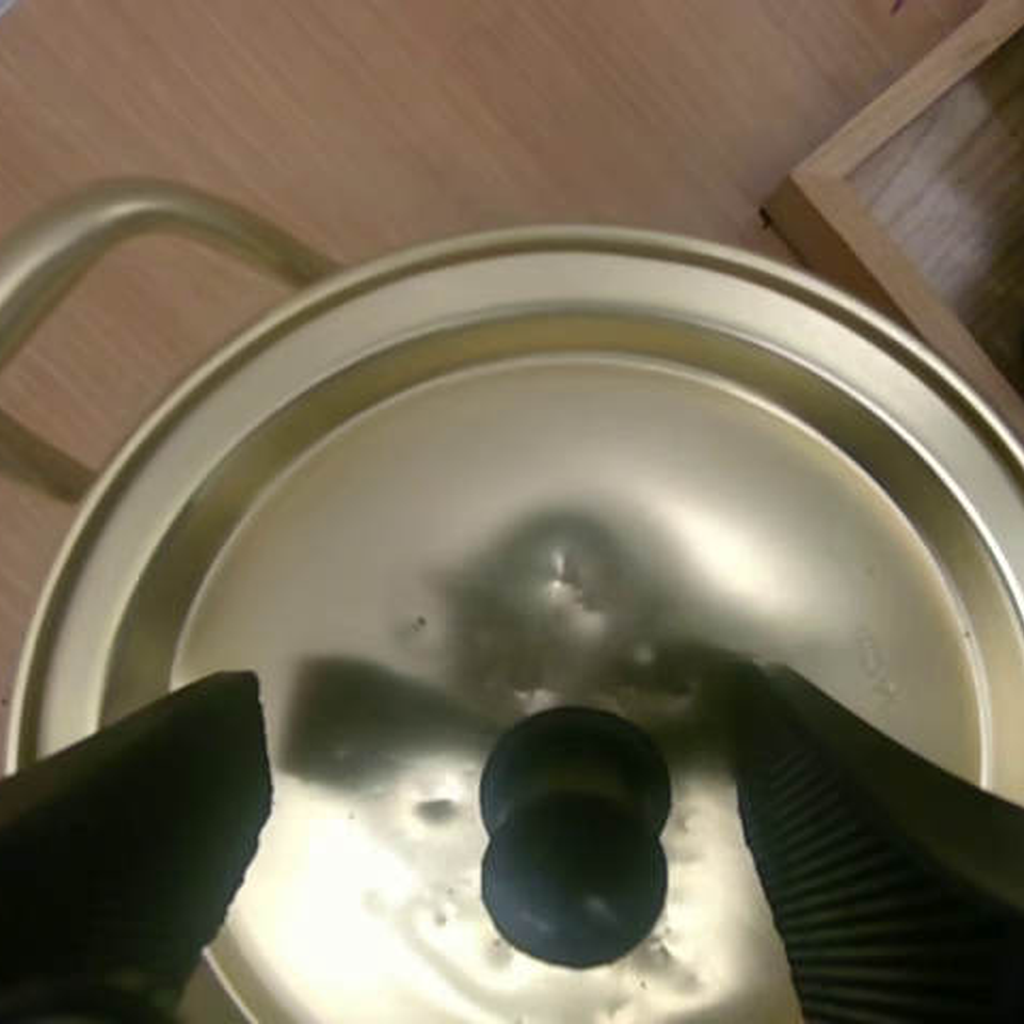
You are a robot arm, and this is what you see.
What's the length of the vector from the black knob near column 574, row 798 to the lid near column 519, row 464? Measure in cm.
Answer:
5.1 centimetres
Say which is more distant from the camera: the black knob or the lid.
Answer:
the lid
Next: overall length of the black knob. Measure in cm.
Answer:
3.5 centimetres
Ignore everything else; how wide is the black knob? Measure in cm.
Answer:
2.0 centimetres
